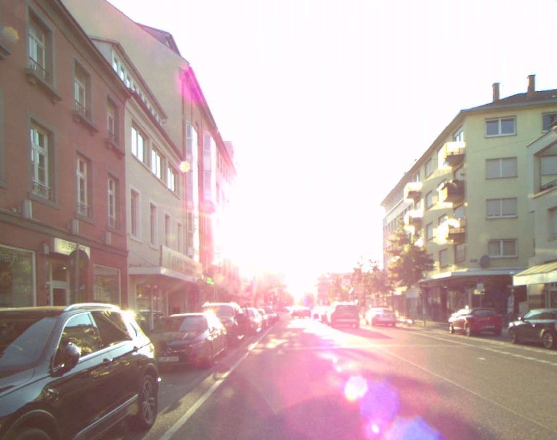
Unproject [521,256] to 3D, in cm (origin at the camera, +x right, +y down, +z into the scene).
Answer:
(1822, 267, 3272)

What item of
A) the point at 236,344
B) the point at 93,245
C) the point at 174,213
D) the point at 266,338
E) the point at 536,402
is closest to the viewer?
the point at 536,402

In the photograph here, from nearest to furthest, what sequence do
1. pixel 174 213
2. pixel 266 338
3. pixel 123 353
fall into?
pixel 123 353
pixel 266 338
pixel 174 213

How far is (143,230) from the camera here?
66.9ft

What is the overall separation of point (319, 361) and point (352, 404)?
5.69m

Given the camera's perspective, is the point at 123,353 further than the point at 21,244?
No

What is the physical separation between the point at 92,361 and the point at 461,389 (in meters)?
6.38

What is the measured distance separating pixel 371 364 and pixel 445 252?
30776mm

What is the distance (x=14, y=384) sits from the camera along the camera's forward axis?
3.68 meters

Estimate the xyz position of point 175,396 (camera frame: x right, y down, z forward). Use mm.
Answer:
(-2007, 3430, 8511)

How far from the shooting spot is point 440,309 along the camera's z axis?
133 ft

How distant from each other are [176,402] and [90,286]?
8128mm

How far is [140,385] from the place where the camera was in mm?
6060

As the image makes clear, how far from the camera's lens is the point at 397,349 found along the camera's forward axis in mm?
14870

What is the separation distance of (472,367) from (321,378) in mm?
4094

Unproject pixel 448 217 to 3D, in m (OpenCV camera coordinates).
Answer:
(13.33, -0.15, 35.11)

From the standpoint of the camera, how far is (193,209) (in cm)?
2885

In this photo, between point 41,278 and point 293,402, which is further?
point 41,278

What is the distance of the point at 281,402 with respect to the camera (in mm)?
7403

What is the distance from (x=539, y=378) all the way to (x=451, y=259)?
29876 mm

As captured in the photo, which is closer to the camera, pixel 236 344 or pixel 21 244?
pixel 21 244

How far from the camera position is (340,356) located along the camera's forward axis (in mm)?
13552

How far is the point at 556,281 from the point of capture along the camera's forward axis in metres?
19.9
